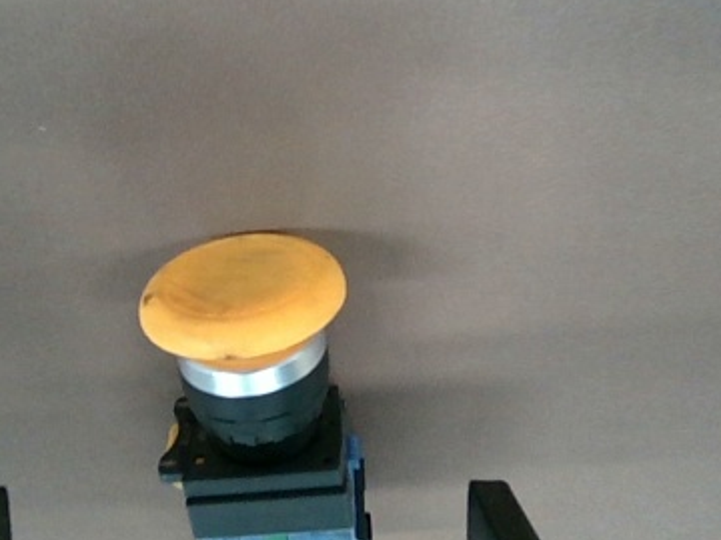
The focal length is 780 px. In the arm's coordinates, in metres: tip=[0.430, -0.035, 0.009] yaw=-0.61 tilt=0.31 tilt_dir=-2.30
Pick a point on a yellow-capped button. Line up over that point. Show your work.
Yellow-capped button: at (239, 299)
Going straight down, the gripper lands at: (243, 501)
Gap right in the image: about 0.001 m
Gap up in the image: about 0.052 m
Image right, in the arm's axes = (cos(yaw), sin(yaw)) = (cos(-0.61), sin(-0.61)) = (0.820, -0.573)
Image up, in the arm's axes = (-sin(yaw), cos(yaw)) = (0.573, 0.820)
Move = gap right * image right + gap up * image up = 0.001 * (0.820, -0.573) + 0.052 * (0.573, 0.820) = (0.031, 0.042) m
New position = tip + move = (0.430, -0.035) + (0.031, 0.042) = (0.461, 0.007) m
Distance to move = sqrt(0.031^2 + 0.042^2) = 0.052 m
Lined up before the move (within 0.02 m)? 0.052 >= 0.02, so no
